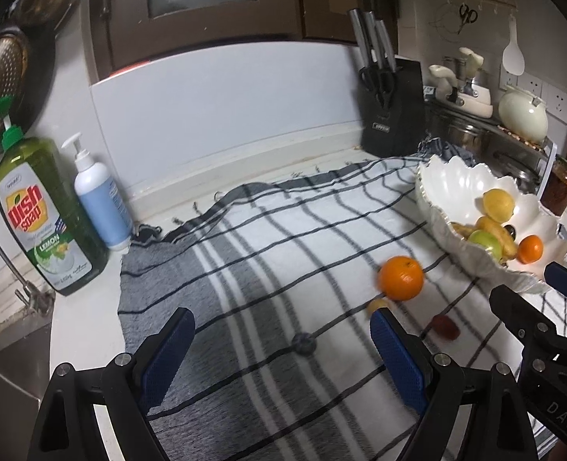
Operator: Which object, the surface at <256, 128> or the surface at <364, 372>, has more distance to the camera?
Robot: the surface at <256, 128>
Operator: the depth at the surface at <456, 121> in centimetres?
Robot: 45.9 centimetres
Operator: The surface at <225, 107> — depth in centimetres?
Robot: 36.3 centimetres
Operator: Is it the surface at <394, 277> or the surface at <300, 49> that's farther from the camera?
Robot: the surface at <300, 49>
Operator: Depth to the surface at <209, 375>, please. [centimetres]
Robot: 17.5 centimetres
